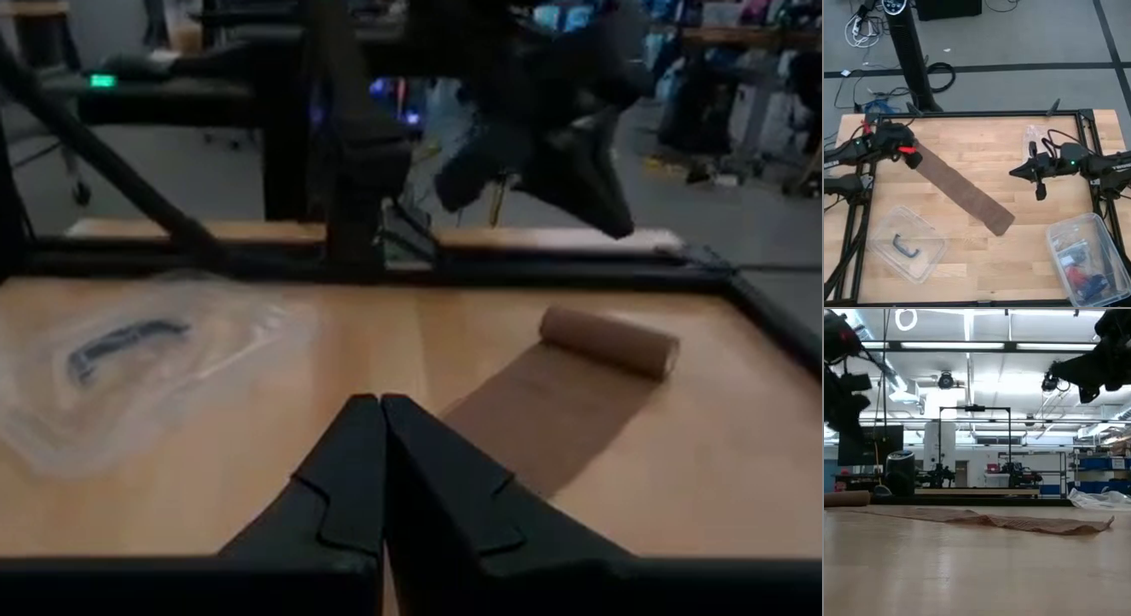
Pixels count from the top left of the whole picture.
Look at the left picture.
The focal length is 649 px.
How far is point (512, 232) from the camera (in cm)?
77.0
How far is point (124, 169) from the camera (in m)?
0.62
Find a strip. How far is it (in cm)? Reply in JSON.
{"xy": [552, 400], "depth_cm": 47.0}
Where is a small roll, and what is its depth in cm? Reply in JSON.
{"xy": [604, 341], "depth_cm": 51.4}
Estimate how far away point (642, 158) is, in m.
4.24
